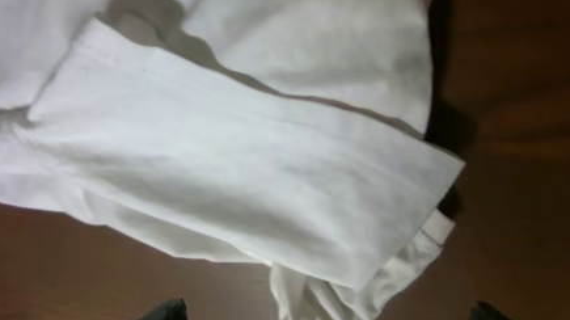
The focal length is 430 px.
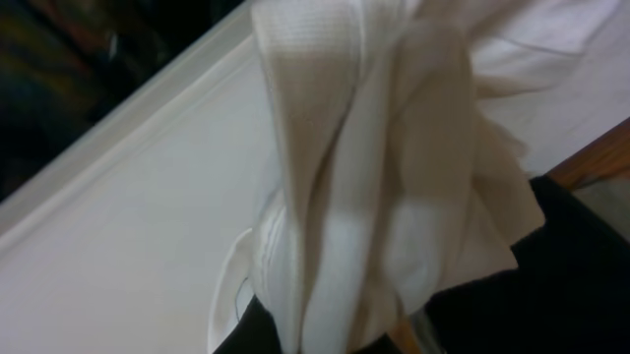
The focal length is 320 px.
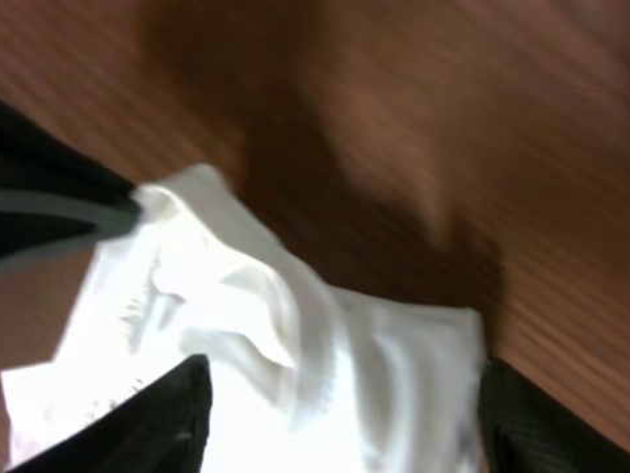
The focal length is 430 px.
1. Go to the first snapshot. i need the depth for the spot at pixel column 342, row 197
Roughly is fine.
21 cm
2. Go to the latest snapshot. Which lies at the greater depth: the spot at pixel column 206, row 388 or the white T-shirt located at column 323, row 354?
the white T-shirt located at column 323, row 354
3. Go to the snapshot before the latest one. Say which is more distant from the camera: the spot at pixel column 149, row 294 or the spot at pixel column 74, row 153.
the spot at pixel column 149, row 294
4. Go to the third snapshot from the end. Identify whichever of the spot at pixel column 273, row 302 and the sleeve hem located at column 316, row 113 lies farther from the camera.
the spot at pixel column 273, row 302
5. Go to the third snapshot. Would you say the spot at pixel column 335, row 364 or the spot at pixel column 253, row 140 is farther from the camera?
the spot at pixel column 253, row 140
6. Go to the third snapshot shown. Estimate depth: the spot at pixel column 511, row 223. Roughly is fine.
20 cm
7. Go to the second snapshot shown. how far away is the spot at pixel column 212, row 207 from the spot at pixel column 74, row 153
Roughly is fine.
12 cm
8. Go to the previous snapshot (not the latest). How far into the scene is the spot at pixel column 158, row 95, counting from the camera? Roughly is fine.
26 cm
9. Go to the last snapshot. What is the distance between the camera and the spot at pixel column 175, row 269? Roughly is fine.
17 cm
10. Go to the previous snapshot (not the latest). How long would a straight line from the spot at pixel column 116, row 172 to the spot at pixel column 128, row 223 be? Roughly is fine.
5 cm
